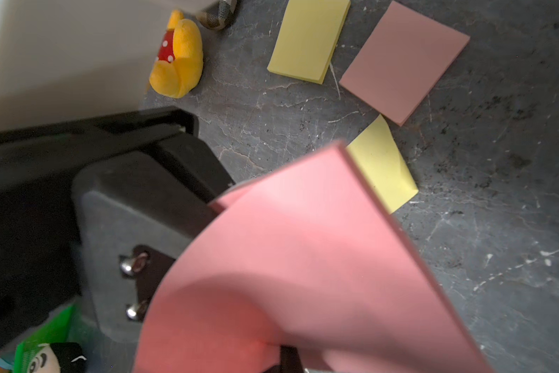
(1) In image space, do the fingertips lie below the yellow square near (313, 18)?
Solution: Yes.
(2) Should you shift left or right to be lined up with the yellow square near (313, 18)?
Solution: The yellow square near (313, 18) lies to the gripper's right.
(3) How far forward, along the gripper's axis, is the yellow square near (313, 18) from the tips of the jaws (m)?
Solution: For the fingertips to be even with the yellow square near (313, 18), the arm must advance 0.260 meters.
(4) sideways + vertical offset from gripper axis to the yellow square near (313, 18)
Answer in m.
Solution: The in-plane displacement from the gripper axis to the yellow square near (313, 18) amounts to 0.030 meters right and 0.148 meters up.
